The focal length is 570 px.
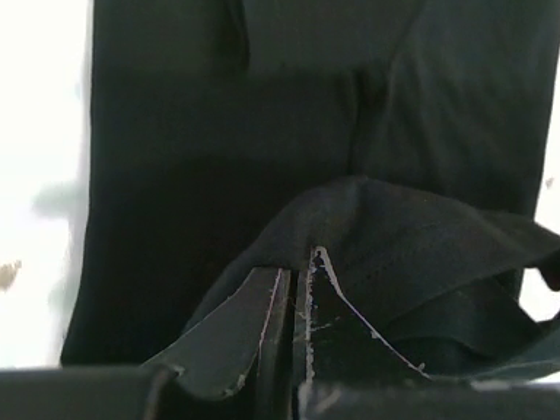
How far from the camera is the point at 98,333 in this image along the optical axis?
0.700ft

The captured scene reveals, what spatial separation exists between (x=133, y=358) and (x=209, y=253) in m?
0.05

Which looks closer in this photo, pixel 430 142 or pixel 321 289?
pixel 321 289

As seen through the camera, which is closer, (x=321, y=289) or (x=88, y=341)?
(x=321, y=289)

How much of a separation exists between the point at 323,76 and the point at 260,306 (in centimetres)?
14.6

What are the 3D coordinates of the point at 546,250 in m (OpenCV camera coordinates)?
(0.102, 0.016, 0.211)

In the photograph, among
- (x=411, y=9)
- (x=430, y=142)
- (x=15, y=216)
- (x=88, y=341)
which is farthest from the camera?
(x=430, y=142)

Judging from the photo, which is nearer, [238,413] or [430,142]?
[238,413]

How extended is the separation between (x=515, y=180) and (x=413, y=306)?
0.15 meters

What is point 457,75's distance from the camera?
263 millimetres

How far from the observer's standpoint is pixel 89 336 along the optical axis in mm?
212

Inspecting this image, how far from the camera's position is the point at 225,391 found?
0.06m

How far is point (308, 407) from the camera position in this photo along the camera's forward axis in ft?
0.11

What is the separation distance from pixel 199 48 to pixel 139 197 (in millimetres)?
57

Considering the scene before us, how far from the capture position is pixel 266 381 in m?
0.08

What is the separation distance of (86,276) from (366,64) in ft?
0.45

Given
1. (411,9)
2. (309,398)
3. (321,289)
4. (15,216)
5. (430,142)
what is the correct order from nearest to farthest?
(309,398)
(321,289)
(15,216)
(411,9)
(430,142)

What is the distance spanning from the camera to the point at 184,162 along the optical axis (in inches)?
8.32

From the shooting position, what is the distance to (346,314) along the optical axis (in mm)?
97

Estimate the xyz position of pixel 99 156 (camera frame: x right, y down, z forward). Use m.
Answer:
(-0.061, -0.018, 0.198)

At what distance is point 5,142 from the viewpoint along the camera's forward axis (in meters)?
0.18

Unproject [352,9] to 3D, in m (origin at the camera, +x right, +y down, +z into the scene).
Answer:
(0.029, -0.082, 0.224)

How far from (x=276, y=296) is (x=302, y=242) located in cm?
3.9
